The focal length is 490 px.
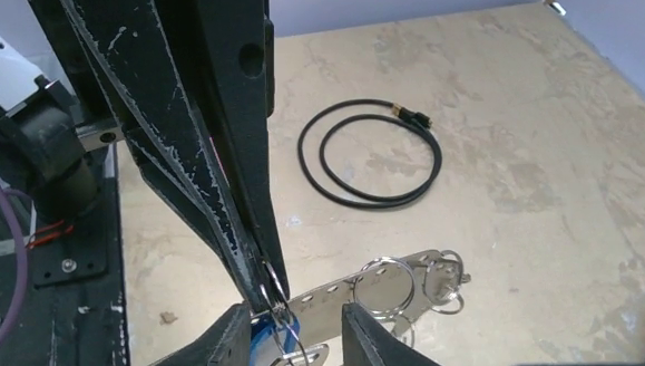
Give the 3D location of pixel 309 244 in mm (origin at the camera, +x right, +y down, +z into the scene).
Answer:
(-15, 65, 504)

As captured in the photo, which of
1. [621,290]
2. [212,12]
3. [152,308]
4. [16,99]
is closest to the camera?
[212,12]

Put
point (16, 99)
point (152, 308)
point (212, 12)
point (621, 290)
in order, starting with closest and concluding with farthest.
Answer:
point (212, 12) → point (16, 99) → point (152, 308) → point (621, 290)

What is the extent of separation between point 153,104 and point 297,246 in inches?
14.96

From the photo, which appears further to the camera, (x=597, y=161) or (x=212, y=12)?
(x=597, y=161)

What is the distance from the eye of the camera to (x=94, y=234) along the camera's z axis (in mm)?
486

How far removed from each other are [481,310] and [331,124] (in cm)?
29.0

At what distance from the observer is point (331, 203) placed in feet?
1.778

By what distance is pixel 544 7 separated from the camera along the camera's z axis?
33.00 inches

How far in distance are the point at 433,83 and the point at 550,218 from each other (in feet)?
0.822

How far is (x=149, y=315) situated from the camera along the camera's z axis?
0.444m

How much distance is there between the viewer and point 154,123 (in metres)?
0.135

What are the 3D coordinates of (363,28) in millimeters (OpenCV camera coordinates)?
(63, -240, 770)

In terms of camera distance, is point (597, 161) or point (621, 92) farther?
point (621, 92)

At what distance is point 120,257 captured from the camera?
0.484 metres

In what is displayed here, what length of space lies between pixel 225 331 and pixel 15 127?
14.61 inches

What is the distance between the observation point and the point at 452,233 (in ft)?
1.716

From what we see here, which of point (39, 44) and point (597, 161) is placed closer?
point (597, 161)

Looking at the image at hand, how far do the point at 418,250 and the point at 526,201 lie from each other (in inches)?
5.91

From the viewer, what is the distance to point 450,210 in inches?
21.44

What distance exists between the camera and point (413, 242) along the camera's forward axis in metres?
0.513

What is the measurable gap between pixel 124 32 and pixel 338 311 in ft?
0.371

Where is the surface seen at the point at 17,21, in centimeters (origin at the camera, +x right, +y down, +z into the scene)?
(-41.4, -21.8, 64.4)
